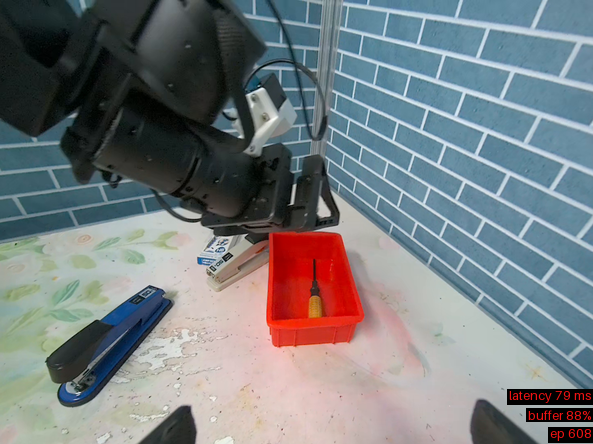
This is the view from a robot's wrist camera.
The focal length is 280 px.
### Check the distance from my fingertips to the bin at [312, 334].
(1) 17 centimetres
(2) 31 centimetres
2

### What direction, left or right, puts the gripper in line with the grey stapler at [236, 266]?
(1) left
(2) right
1

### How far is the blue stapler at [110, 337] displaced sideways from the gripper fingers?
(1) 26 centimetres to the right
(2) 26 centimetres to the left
2

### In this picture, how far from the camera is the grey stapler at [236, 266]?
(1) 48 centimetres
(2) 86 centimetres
1

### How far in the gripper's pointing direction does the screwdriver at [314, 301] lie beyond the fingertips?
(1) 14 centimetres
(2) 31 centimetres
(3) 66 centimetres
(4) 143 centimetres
2

